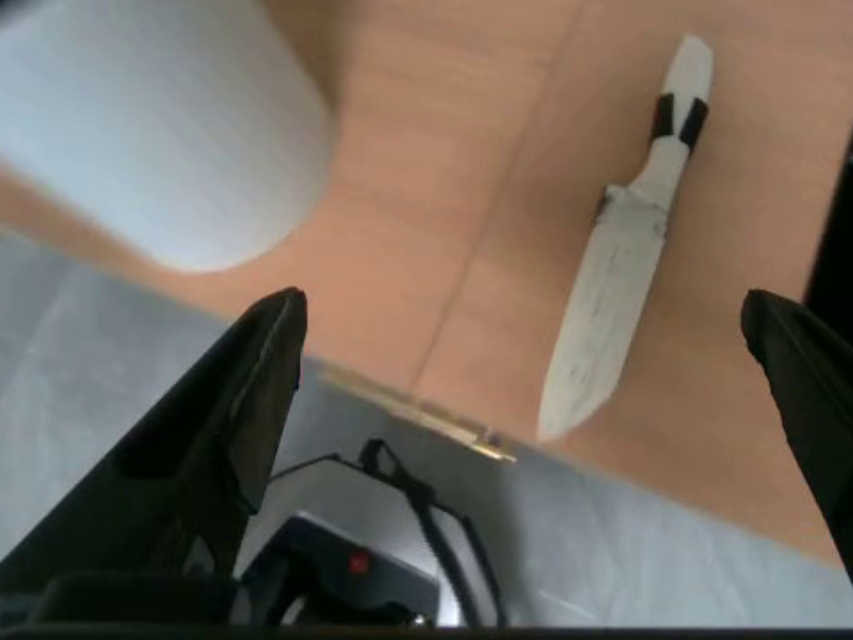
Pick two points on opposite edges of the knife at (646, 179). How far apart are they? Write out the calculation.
Real size ≈ 29.1 cm
Edges: (562, 434), (694, 37)
Apparent size = √((694 − 562)² + (434 − 37)²) = 418 px
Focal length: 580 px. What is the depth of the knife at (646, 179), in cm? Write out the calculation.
Distance = focal length × real size ÷ apparent size = 580 × 29.1 ÷ 418 = 40.4 cm
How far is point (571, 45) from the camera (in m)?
0.434
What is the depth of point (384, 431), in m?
1.162
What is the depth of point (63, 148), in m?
0.265
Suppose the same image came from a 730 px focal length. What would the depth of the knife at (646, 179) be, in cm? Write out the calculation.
Distance = focal length × real size ÷ apparent size = 730 × 29.1 ÷ 418 = 50.8 cm
